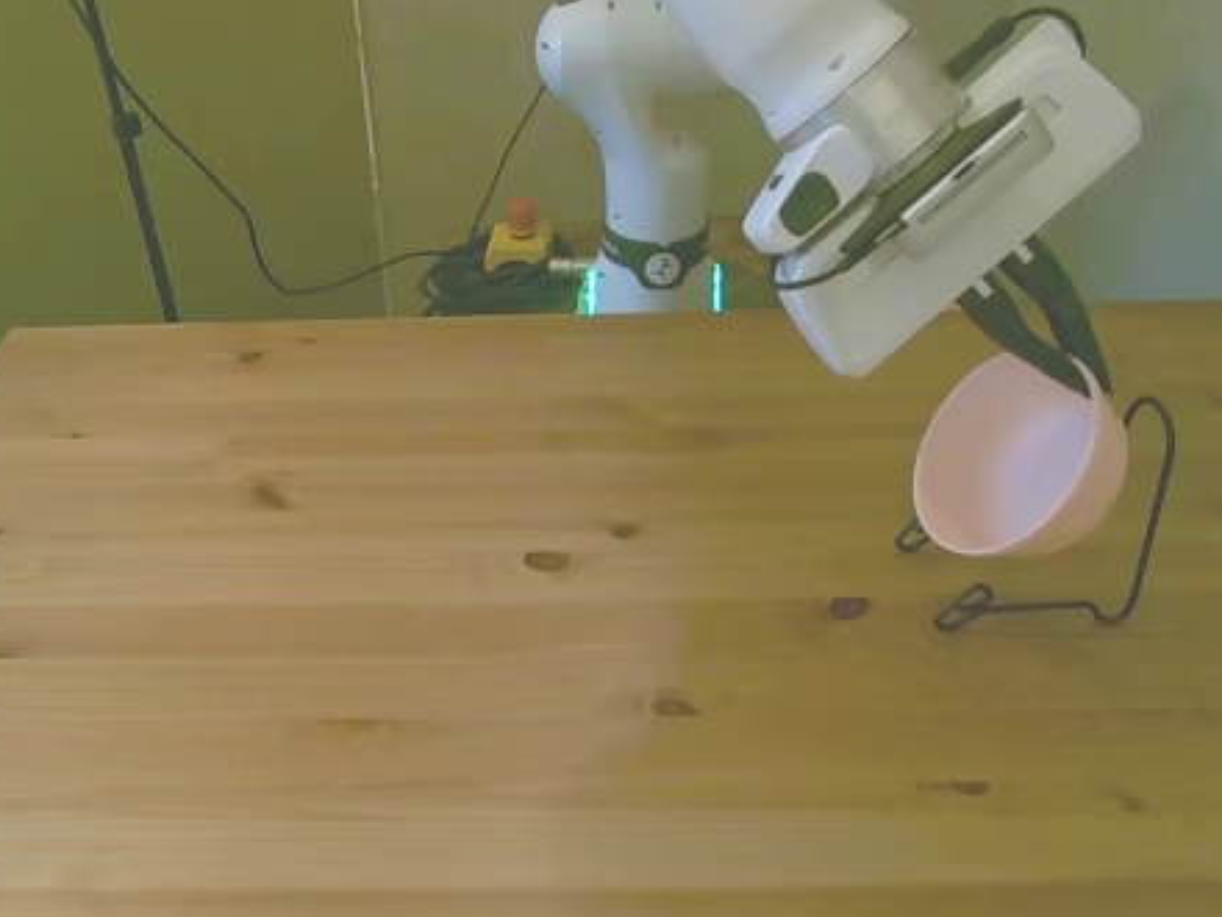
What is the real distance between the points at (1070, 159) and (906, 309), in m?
0.11
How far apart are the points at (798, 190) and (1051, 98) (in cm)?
13.8
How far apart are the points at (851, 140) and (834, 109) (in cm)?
1.7
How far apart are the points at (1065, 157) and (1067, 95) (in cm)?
3.0
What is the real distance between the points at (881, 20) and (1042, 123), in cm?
10.2
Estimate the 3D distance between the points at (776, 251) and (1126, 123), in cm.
18.7
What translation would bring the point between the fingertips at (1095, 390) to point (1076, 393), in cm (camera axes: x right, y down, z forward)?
-1.6, 0.2, -0.9
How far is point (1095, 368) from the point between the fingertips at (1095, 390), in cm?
1.9
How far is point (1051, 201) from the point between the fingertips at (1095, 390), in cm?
11.1
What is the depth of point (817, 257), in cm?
56.8
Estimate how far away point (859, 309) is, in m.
0.58
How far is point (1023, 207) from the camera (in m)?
0.57
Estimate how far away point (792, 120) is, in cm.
55.6
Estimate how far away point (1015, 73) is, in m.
0.56
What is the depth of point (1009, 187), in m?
0.56
